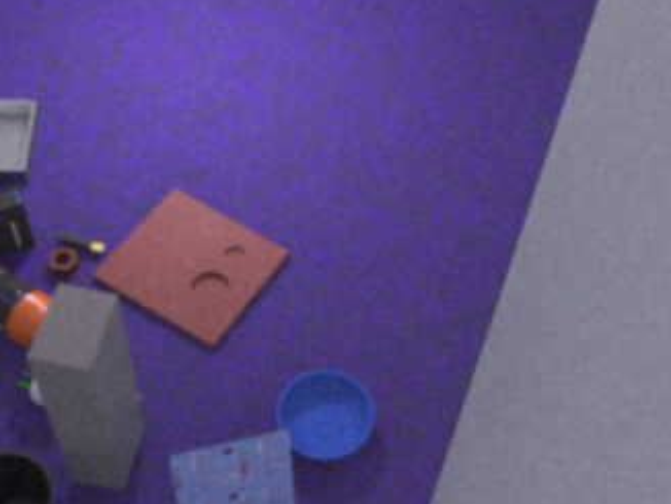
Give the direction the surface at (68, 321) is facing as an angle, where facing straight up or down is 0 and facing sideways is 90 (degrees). 0 degrees
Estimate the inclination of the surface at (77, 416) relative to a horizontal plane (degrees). 90 degrees
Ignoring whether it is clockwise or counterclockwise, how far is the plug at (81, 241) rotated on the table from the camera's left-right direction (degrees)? 17 degrees
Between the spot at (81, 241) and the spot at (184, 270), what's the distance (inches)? 4 in
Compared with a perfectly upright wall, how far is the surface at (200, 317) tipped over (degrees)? 90 degrees
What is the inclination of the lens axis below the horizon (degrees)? 56 degrees
